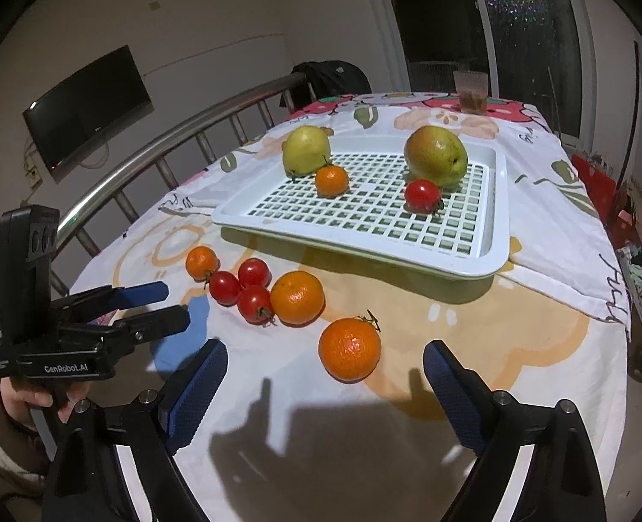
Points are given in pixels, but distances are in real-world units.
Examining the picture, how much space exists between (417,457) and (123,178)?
2.361ft

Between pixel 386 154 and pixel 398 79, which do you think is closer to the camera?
pixel 386 154

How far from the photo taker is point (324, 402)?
0.15 m

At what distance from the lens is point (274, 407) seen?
153mm

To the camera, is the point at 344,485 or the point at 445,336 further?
the point at 445,336

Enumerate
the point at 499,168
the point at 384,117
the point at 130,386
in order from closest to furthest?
the point at 130,386, the point at 499,168, the point at 384,117

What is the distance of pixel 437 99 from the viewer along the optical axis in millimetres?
625

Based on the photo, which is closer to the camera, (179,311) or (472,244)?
(179,311)

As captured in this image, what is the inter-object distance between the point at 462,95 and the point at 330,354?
0.64 m

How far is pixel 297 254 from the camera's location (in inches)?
10.32

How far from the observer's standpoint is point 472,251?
18.6 cm

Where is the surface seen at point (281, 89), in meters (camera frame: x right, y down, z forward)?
(-0.144, -0.623, 0.802)

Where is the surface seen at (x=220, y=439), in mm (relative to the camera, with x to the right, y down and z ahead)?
(-69, 122, 140)

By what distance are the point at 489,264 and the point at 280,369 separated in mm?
159

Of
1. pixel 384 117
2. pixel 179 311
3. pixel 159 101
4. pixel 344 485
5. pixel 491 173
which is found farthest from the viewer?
pixel 159 101

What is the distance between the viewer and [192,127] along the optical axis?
1.948 feet

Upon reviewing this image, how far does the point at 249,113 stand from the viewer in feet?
5.76

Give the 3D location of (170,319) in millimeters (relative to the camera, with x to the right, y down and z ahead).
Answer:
(-98, 37, 147)

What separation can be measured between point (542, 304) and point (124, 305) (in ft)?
1.15

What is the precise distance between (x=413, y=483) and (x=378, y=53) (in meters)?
2.29

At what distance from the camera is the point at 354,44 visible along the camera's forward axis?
1.57 metres

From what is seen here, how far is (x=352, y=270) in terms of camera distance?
8.73 inches

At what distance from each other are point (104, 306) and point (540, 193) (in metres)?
0.46
